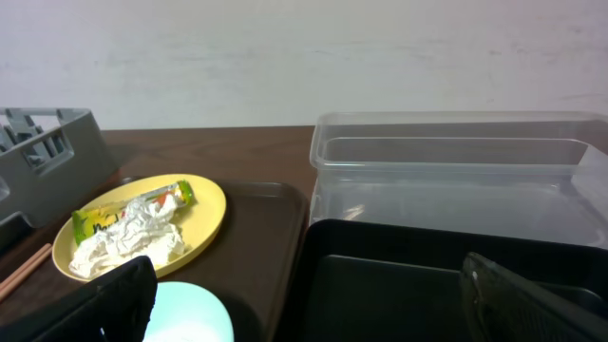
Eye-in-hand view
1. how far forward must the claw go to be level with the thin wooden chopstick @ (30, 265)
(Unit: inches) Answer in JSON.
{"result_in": 7.0}
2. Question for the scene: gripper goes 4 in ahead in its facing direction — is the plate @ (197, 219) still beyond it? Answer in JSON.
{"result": true}
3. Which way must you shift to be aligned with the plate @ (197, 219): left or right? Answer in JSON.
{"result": "left"}
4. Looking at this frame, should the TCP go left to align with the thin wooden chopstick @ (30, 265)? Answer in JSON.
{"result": true}
